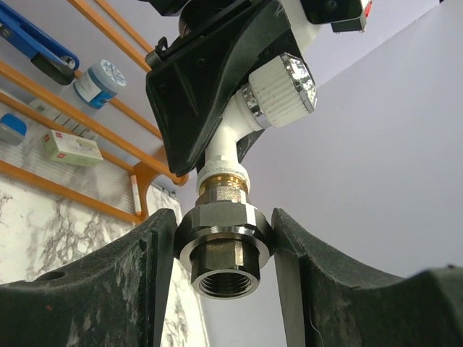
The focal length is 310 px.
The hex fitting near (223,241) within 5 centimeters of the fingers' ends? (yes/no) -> Yes
